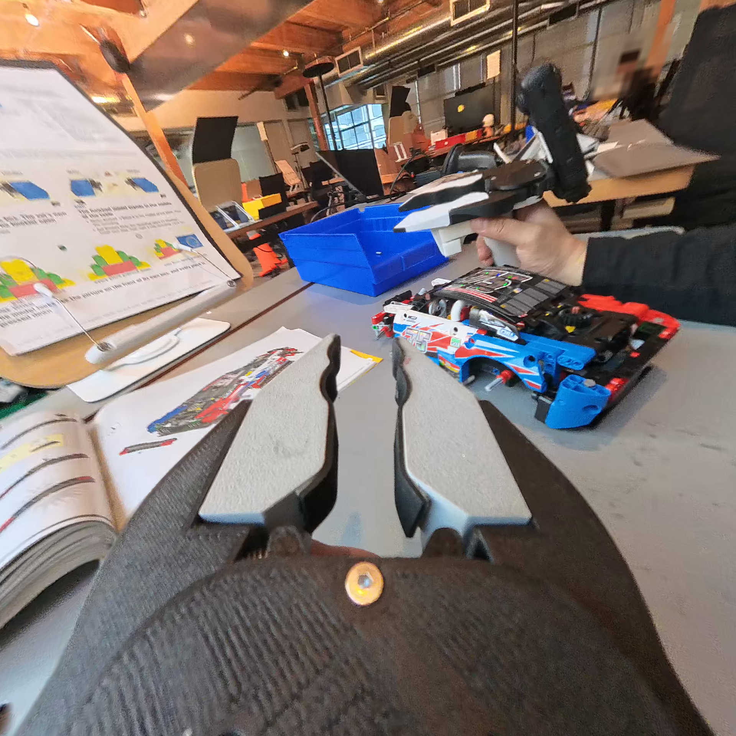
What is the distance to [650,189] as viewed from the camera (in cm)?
46.6

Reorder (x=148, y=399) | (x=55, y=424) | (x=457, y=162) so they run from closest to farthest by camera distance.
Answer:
(x=55, y=424)
(x=148, y=399)
(x=457, y=162)

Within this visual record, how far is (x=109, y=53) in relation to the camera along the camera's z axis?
4.583 meters

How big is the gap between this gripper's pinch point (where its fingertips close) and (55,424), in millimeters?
316

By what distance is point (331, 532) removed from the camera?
7.42 inches

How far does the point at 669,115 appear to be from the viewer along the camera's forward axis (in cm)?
92.1

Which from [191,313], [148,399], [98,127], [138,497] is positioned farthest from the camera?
[98,127]

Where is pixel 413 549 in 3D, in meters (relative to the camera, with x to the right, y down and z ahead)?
(0.025, 0.100, 0.169)

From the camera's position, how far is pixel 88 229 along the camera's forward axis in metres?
0.389

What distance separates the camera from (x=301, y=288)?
64.3 centimetres

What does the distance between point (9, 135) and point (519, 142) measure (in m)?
1.130

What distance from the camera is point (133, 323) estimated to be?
38.4 centimetres

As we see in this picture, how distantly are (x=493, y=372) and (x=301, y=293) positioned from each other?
445mm

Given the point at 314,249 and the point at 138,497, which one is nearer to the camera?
the point at 138,497

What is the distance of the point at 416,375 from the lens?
0.105m

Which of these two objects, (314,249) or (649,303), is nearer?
(649,303)

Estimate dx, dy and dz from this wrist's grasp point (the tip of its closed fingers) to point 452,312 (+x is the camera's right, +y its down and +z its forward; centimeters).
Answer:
(7.3, -3.3, 11.6)

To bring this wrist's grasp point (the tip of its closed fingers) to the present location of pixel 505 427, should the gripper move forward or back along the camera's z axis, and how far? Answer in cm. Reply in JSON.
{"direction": "back", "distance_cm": 6.8}

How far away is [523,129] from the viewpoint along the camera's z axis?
382.7 centimetres

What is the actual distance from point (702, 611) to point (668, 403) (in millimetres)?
133

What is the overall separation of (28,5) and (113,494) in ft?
22.364

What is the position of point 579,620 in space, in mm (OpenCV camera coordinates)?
(32, 38, 47)

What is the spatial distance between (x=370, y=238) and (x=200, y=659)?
0.769m

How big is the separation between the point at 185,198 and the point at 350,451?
1.669 ft

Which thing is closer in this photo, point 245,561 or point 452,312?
point 245,561

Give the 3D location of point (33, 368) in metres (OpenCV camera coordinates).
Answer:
(-0.341, 0.000, 0.315)

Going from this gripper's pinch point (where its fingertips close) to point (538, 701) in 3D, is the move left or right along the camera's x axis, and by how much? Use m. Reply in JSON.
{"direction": "right", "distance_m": 0.022}
